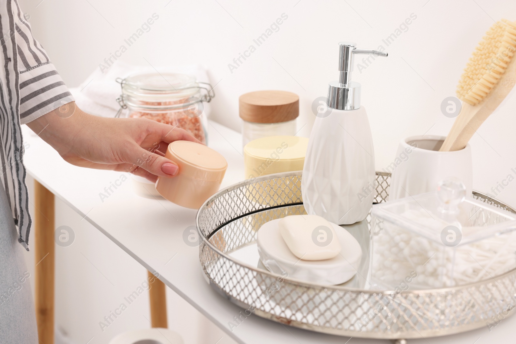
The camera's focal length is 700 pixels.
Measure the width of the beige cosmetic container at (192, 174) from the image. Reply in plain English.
Maybe 7.0 centimetres.
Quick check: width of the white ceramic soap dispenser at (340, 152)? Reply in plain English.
The white ceramic soap dispenser at (340, 152): about 6.6 centimetres.
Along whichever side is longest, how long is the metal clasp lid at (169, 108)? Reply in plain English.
13.7 centimetres or so.
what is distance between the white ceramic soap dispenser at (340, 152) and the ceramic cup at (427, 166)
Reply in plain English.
Straight line: 9.1 centimetres.
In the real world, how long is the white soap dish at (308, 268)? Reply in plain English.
Best guess, 9.1 centimetres.
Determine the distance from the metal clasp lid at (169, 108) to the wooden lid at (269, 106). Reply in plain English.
They're about 13.5 centimetres apart.
